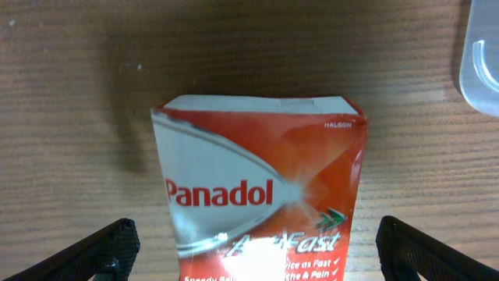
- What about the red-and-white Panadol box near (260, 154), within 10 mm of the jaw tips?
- No.
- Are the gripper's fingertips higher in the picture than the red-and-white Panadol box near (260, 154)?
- No.
